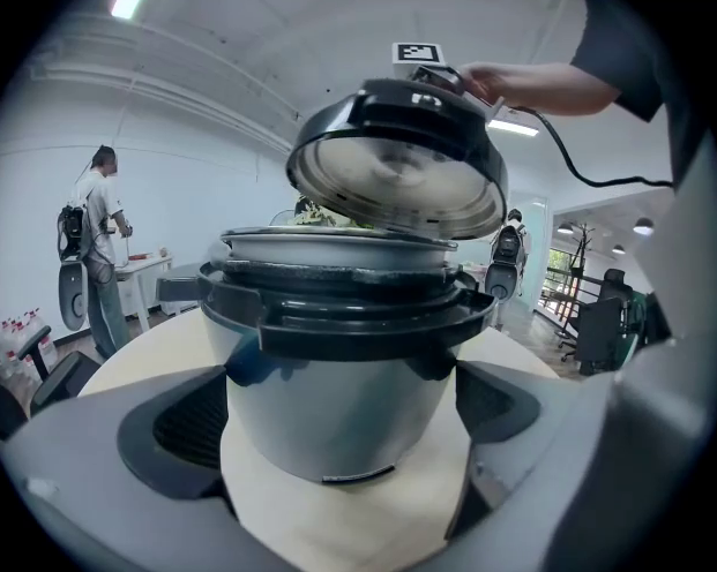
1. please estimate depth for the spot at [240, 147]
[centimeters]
221.6
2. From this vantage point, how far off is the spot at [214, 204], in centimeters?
211.9
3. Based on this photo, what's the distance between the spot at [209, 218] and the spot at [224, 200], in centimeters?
42.4
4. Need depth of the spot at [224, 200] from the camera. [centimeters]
227.1
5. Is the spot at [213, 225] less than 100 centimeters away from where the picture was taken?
no
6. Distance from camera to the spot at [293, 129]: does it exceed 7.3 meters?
no
